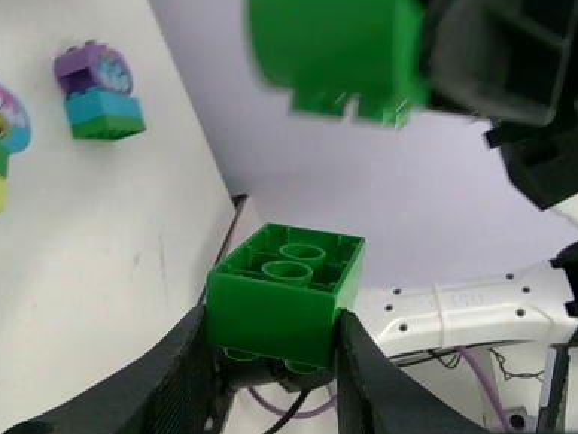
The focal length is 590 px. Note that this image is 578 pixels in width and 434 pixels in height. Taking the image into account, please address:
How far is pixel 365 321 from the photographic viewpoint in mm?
502

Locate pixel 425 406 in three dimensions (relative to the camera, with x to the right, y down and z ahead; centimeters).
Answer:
(2.1, 2.9, 8.7)

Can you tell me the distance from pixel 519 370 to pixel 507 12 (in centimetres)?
84.1

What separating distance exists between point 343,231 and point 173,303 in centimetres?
34.9

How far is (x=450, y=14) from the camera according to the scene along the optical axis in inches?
5.06

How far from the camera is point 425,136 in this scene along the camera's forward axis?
74.8cm

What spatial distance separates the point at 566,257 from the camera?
1.658ft

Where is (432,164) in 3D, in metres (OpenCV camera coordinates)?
(0.188, -0.067, 0.765)

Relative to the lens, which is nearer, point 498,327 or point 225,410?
point 498,327

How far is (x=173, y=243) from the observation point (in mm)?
572

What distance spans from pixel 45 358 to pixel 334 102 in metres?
0.308

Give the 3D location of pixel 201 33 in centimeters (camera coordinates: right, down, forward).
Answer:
(-10.4, -21.9, 71.4)

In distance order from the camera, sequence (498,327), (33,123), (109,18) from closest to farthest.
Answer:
(33,123) → (498,327) → (109,18)

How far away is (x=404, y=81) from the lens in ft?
0.390

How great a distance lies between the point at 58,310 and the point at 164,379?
317 millimetres

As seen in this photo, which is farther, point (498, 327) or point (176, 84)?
point (176, 84)

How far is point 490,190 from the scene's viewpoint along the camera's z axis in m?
0.776

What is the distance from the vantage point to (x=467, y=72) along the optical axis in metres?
0.145

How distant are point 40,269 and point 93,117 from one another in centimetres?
13.0

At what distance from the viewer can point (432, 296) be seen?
1.676 feet

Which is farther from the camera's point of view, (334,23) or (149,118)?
(149,118)

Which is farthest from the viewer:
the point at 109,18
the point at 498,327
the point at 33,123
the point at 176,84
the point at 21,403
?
the point at 176,84

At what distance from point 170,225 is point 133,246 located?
0.271 ft
